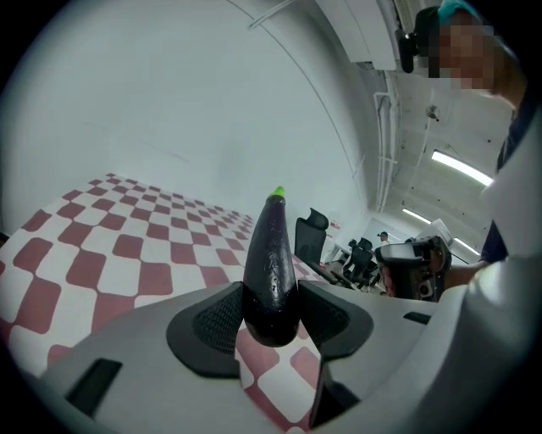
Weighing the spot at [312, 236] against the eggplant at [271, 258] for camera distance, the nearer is the eggplant at [271, 258].
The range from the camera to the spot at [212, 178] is 74 cm.
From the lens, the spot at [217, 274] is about 30 cm away.
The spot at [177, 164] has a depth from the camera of 58 cm.
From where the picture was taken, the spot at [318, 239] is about 125 cm away.
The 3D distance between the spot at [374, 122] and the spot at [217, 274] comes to 283 cm.
